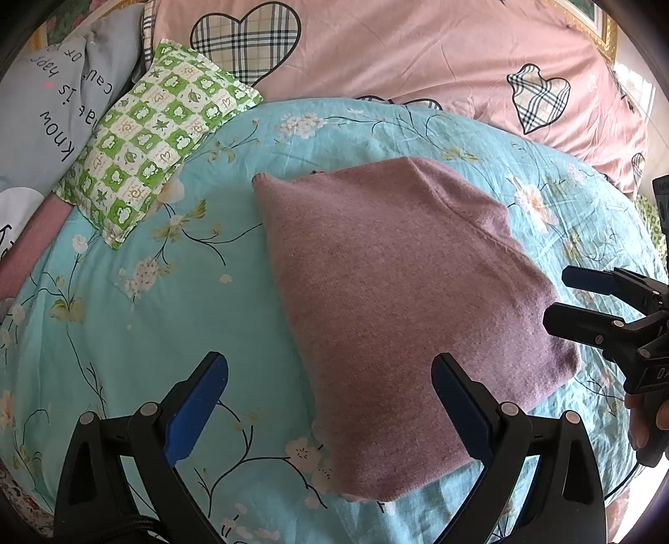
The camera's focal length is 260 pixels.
Q1. Which has more distance from the camera: the spot at (155,449) or the spot at (380,411)?
Options: the spot at (155,449) | the spot at (380,411)
A1. the spot at (380,411)

Q2. Give me the range from the camera to the spot at (441,91).
Options: 55.2 centimeters | 13.6 centimeters | 21.7 centimeters | 34.6 centimeters
A2. 34.6 centimeters

Q3. Estimate the distance that separates the spot at (441,91) and the spot at (397,464).
Options: 52.9 centimeters | 101.8 centimeters | 27.4 centimeters
A3. 52.9 centimeters

Q4. Check if the spot at (397,464) is closer to camera than the spot at (396,195).
Options: No | Yes
A4. Yes

Q5. Depth of the spot at (478,132) from the viewer?
Options: 52.9 centimeters | 35.5 centimeters | 79.0 centimeters
A5. 35.5 centimeters

